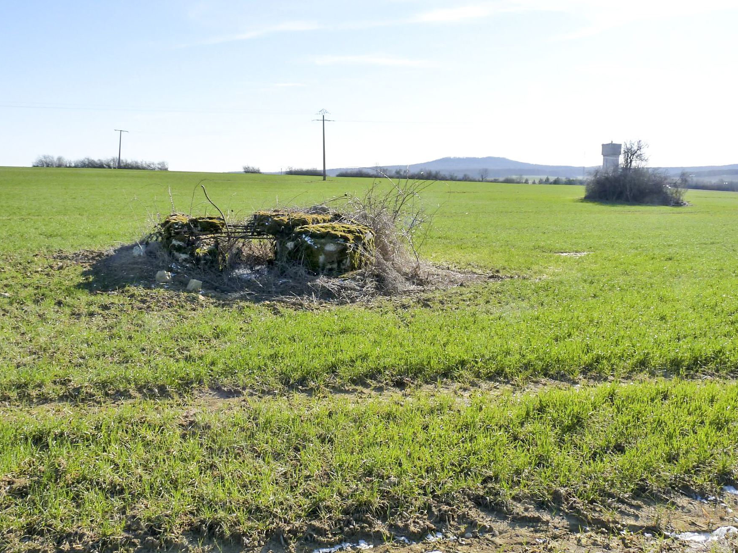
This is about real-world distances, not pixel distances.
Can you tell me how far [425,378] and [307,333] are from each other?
199cm

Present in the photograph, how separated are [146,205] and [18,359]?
29200 millimetres

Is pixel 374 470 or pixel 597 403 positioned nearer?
pixel 374 470

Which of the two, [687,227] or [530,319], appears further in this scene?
[687,227]

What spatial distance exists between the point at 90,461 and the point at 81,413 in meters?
1.02

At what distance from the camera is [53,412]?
16.3ft

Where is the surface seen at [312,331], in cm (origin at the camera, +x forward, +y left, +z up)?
(740, 78, -76)

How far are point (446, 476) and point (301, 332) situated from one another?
3.73 meters

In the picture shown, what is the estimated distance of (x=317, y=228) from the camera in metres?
10.5

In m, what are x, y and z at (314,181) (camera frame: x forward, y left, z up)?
(72.81, 7.33, 12.81)

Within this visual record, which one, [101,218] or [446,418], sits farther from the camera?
[101,218]

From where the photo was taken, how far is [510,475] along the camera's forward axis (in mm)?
4015

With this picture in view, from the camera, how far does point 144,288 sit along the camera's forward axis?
9.61 meters

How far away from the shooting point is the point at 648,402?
5.27m

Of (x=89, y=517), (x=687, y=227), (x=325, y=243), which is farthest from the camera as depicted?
(x=687, y=227)

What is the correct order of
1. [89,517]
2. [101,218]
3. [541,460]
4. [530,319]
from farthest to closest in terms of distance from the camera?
[101,218], [530,319], [541,460], [89,517]

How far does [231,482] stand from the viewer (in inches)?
152

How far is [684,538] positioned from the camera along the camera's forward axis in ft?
11.4

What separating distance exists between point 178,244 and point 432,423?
306 inches

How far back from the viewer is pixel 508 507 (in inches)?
148

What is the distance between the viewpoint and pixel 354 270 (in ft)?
35.0

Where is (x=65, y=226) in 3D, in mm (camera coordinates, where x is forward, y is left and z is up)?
(19614, 11034, 1830)

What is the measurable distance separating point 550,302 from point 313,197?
118 ft
